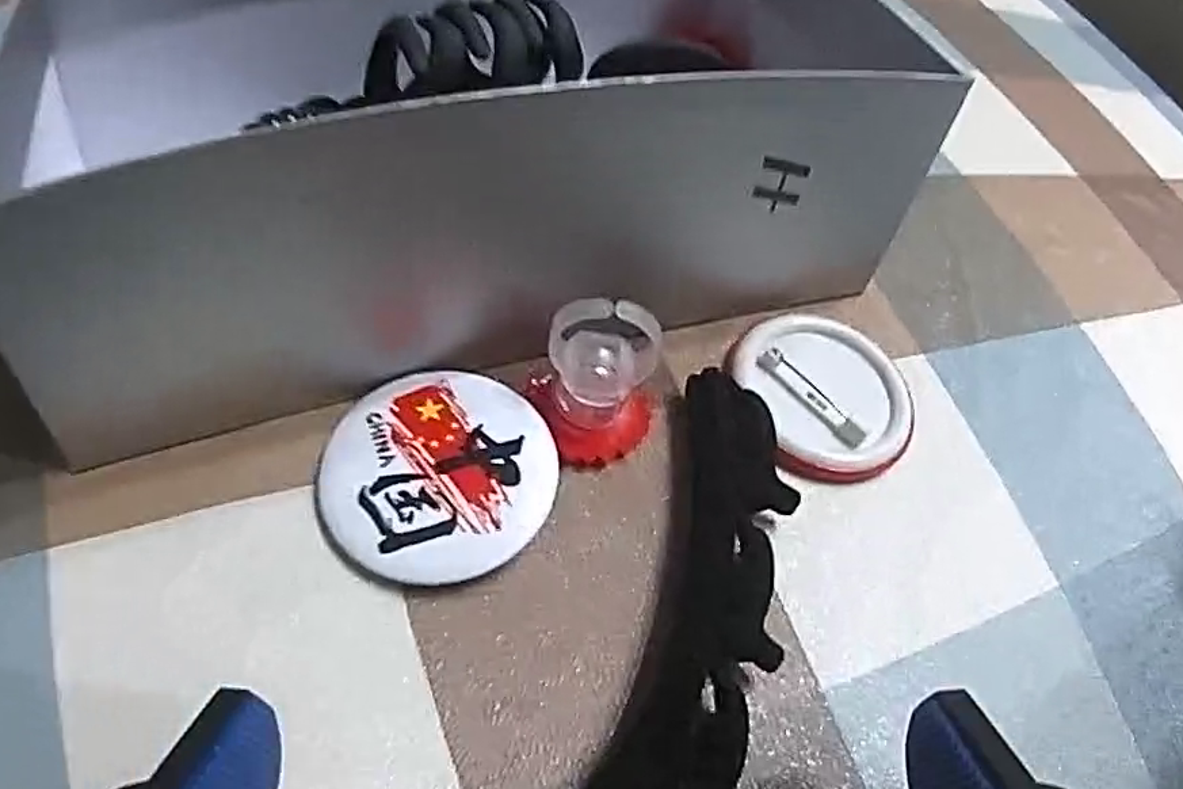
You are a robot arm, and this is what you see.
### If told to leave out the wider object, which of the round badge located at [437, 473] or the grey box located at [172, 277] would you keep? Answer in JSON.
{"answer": "the round badge"}

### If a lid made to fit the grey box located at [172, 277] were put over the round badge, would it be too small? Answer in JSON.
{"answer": "no"}

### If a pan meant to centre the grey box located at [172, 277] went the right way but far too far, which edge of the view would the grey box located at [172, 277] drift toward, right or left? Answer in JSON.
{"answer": "right"}

